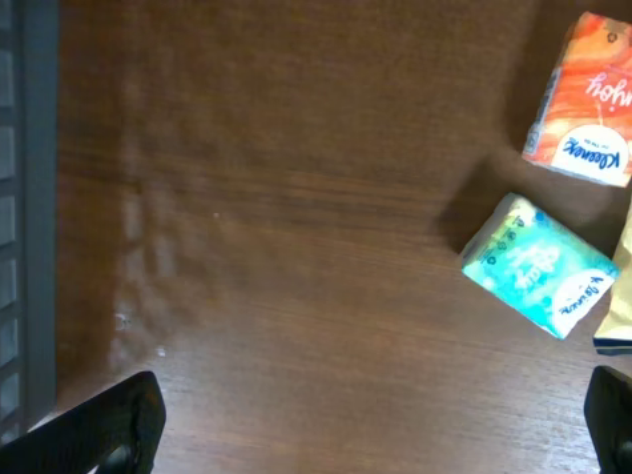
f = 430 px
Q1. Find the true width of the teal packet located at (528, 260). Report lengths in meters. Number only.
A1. 0.053

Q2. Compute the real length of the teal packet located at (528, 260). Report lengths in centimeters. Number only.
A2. 7.5

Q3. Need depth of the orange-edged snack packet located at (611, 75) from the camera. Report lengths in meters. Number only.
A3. 0.211

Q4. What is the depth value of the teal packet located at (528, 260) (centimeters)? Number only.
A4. 23.7

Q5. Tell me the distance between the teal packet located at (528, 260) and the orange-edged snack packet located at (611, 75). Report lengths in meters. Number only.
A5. 0.101

